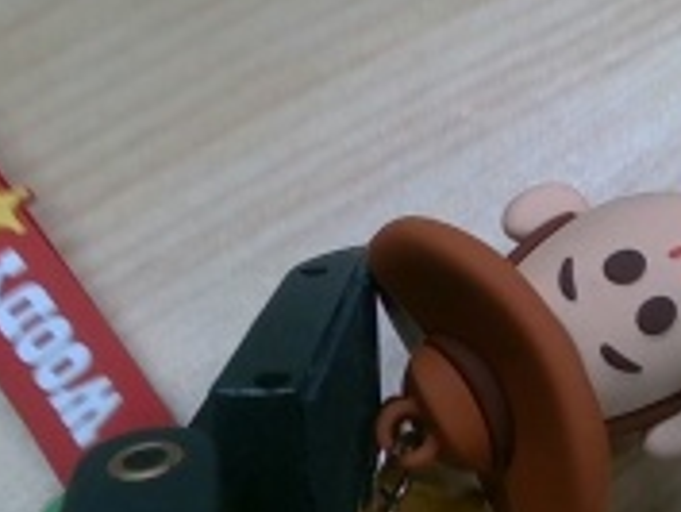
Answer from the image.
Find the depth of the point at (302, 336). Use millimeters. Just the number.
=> 83
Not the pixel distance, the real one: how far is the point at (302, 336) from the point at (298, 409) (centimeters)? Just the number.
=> 1.1
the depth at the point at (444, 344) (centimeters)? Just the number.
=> 9.4
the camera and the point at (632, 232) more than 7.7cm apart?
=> yes
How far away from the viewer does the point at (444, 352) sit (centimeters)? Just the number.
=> 9.4
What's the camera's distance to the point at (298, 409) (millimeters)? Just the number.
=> 74
